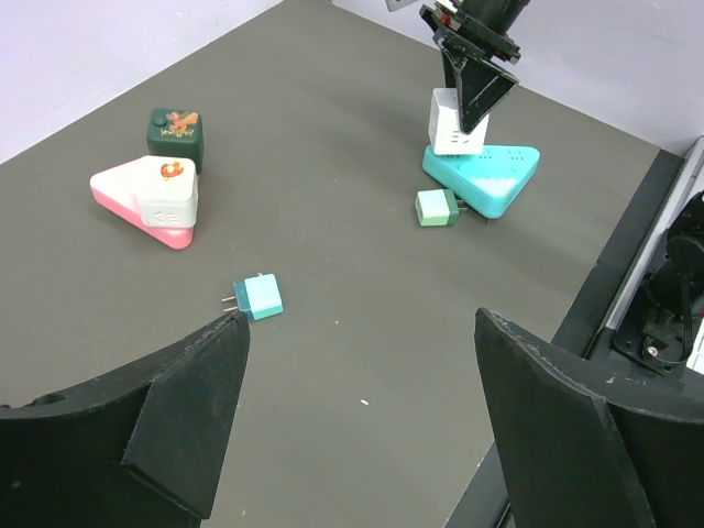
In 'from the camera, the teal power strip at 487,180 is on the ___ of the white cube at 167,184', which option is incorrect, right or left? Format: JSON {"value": "left"}
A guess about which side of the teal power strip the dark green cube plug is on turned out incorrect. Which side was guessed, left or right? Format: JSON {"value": "right"}
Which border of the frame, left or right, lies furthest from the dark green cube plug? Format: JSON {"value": "right"}
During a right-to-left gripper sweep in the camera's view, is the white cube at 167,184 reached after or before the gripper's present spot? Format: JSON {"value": "after"}
